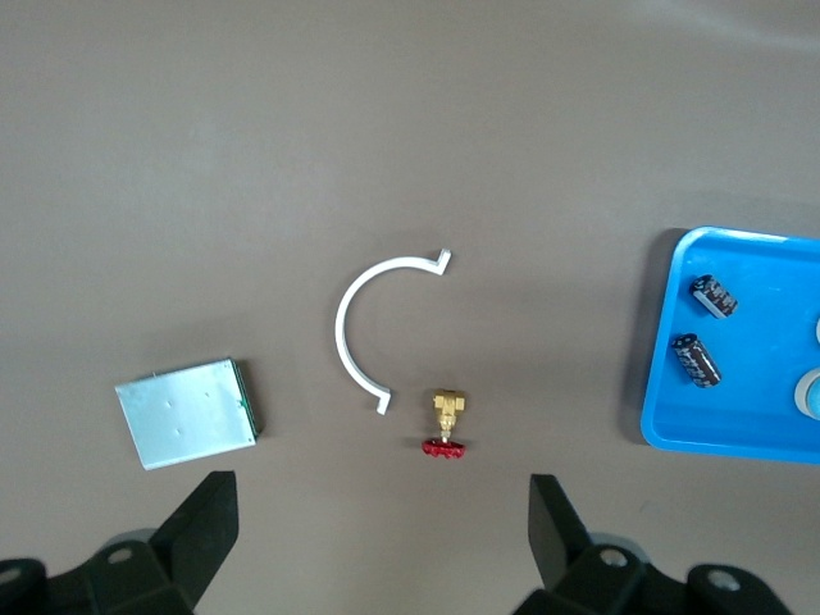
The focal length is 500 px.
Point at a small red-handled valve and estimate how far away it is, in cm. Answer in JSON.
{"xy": [433, 447], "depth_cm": 56.6}
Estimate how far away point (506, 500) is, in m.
0.616
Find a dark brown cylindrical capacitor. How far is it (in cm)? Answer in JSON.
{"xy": [693, 355], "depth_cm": 57.0}
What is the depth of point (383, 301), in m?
0.571
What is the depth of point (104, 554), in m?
0.104
